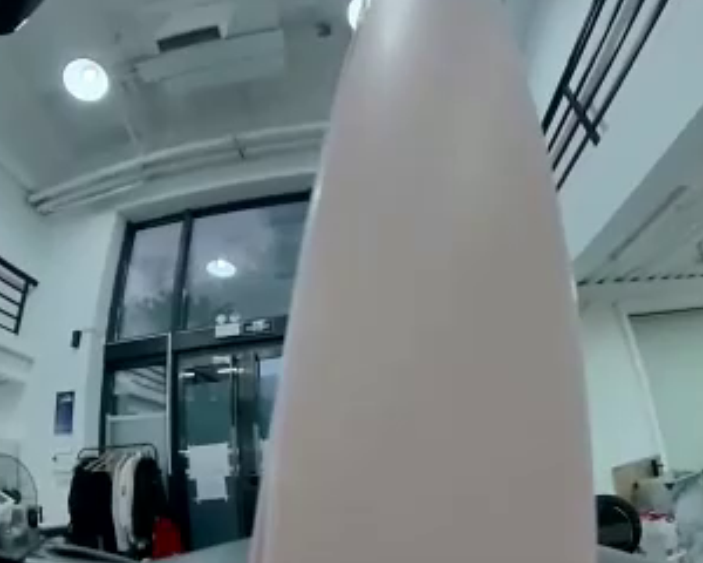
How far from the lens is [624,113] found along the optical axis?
166.0cm

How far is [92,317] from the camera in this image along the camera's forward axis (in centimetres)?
381.7

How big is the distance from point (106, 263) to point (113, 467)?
2.528m

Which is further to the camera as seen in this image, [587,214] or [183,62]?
[183,62]

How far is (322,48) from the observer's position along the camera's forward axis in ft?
13.035

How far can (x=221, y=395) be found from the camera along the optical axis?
3.544m

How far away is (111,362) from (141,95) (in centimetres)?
320.8

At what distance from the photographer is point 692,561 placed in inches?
58.14

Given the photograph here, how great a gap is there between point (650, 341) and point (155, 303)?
584.4cm

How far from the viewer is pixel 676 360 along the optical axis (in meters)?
2.958

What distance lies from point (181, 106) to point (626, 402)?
616.9 centimetres

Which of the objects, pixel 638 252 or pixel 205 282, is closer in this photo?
pixel 638 252

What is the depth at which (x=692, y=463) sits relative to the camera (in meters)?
2.357

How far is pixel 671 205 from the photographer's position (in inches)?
82.21

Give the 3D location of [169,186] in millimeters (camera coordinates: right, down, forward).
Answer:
(-2394, -1292, 4609)

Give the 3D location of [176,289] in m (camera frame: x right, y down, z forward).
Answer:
(-2.093, 0.049, 4.184)

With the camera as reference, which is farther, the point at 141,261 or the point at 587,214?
the point at 141,261

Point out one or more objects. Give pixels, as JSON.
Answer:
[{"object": "folder", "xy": [427, 348]}]
